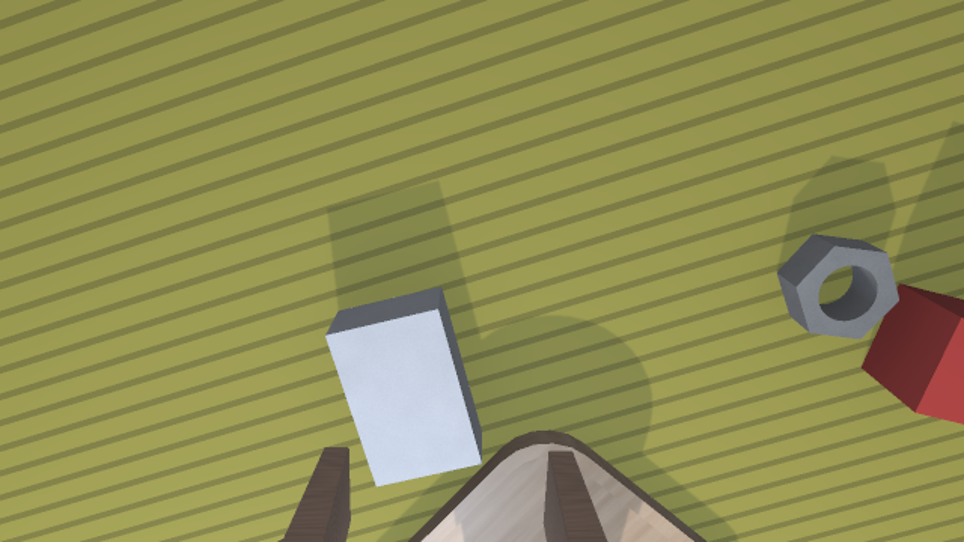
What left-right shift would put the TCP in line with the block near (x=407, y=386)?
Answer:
0.020 meters left.
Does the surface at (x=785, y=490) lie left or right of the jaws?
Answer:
Right.
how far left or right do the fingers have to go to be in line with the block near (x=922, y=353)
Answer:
0.192 meters right.
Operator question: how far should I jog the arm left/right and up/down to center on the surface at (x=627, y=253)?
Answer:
0.076 meters right / 0.013 meters up.
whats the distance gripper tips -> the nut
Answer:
0.223 meters.
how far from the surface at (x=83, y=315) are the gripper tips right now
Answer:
0.228 meters.
